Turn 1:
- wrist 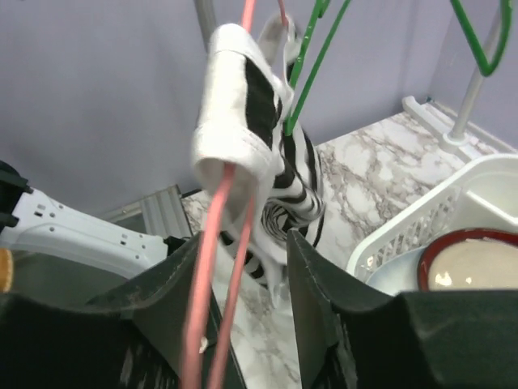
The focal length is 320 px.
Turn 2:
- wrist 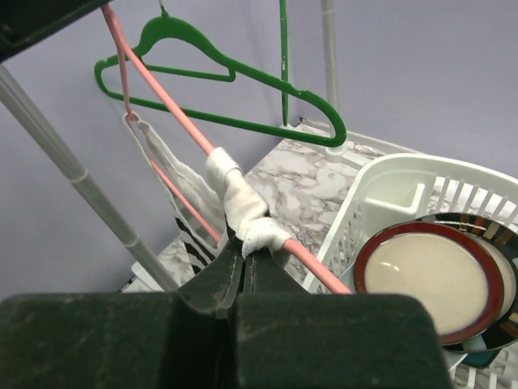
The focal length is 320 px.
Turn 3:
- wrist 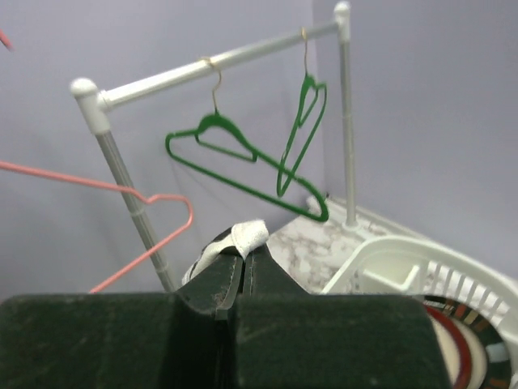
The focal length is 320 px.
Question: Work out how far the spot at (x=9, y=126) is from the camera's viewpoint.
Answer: 52.6 cm

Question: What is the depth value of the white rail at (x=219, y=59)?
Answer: 47.3 cm

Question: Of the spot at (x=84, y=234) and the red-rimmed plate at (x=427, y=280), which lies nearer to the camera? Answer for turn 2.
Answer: the red-rimmed plate at (x=427, y=280)

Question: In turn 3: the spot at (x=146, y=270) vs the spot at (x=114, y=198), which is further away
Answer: the spot at (x=146, y=270)

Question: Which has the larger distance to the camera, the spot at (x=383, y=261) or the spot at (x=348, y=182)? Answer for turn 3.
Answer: the spot at (x=348, y=182)

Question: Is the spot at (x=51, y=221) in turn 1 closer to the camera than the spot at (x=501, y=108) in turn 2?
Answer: yes

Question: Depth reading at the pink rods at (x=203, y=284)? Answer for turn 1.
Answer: 11.6 cm

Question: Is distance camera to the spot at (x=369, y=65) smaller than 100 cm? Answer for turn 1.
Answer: yes

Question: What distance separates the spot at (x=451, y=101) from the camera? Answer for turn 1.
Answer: 84.7 cm

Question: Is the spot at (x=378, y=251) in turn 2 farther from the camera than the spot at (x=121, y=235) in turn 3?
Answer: no

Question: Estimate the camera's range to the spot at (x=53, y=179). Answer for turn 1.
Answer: 63.4 cm

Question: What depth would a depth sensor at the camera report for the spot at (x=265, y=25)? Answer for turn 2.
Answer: 74.2 cm

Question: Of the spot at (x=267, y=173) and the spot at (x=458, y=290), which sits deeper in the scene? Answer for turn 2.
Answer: the spot at (x=267, y=173)

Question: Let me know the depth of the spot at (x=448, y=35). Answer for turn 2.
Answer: 57.9 cm

